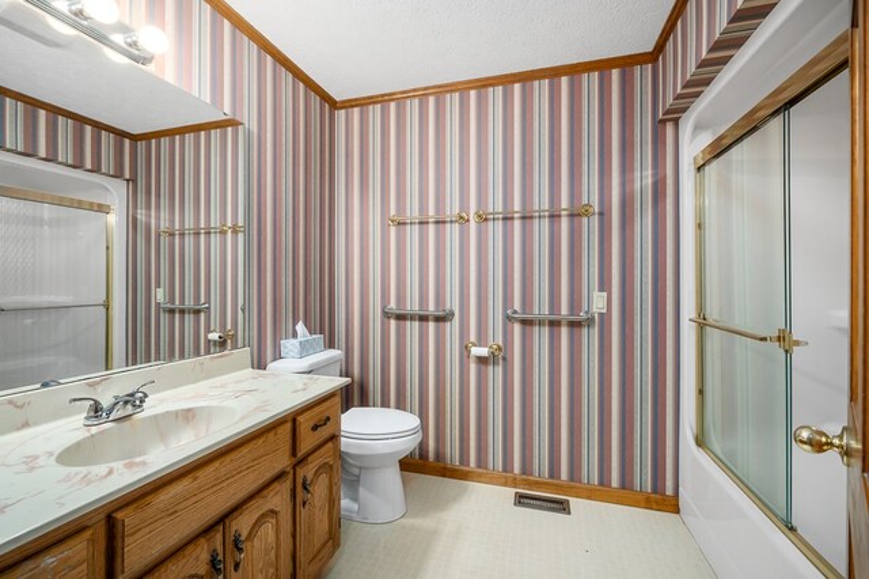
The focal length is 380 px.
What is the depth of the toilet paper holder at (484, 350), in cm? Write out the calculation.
Edges: (465, 349), (503, 351)
Actual size ≈ 22.1 cm
Apparent size = √((503 − 465)² + (351 − 349)²) = 38 px
Depth = focal length × actual size ÷ apparent size = 380 × 22.1 ÷ 38 = 221.0 cm
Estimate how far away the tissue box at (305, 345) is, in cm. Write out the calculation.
Edges: (280, 350), (324, 343)
Actual size ≈ 23.1 cm
Apparent size = √((324 − 280)² + (350 − 343)²) = 45 px
Depth = focal length × actual size ÷ apparent size = 380 × 23.1 ÷ 45 = 195.1 cm
